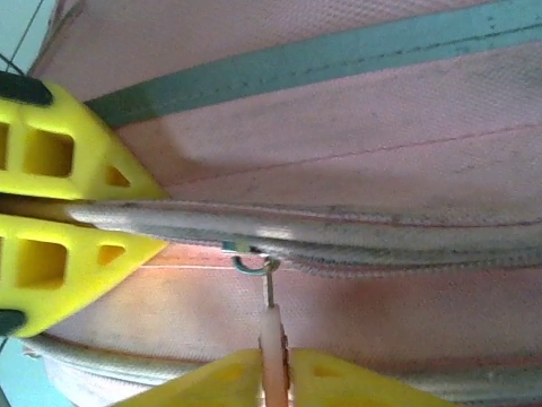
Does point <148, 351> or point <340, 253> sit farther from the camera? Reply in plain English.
It would be point <148, 351>.
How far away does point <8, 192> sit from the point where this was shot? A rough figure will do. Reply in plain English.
About 10 cm from the camera.
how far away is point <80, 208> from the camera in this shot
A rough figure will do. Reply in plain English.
10 cm from the camera.
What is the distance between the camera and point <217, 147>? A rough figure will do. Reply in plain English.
Somewhere near 11 cm.
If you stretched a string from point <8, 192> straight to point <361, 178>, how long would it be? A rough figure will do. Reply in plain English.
My estimate is 8 cm.
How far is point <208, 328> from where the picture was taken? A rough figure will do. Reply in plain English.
11 cm or so.
